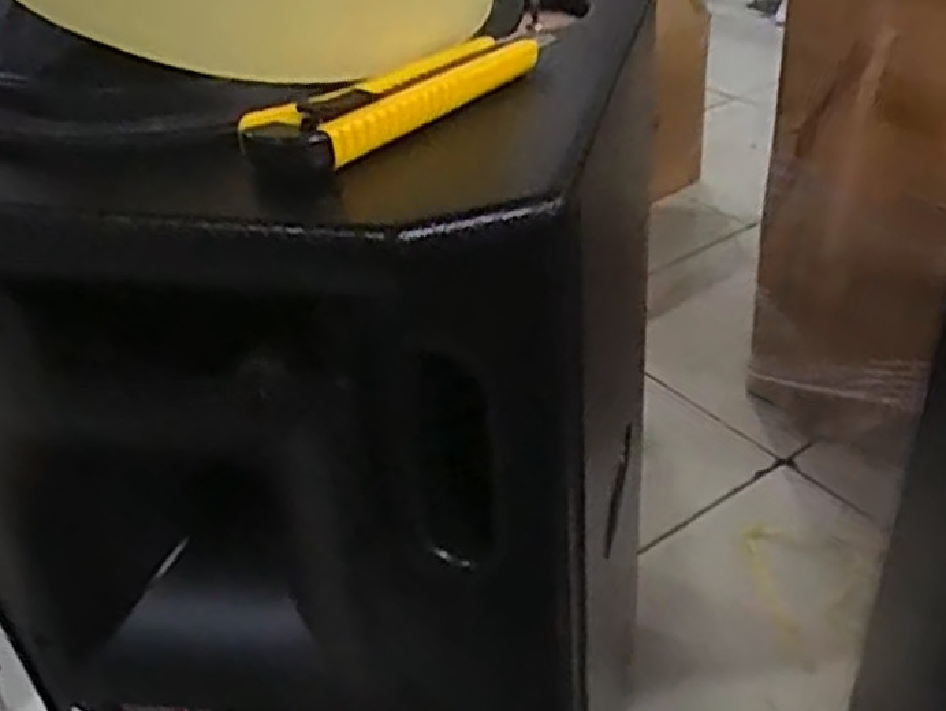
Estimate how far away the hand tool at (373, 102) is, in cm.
37.1
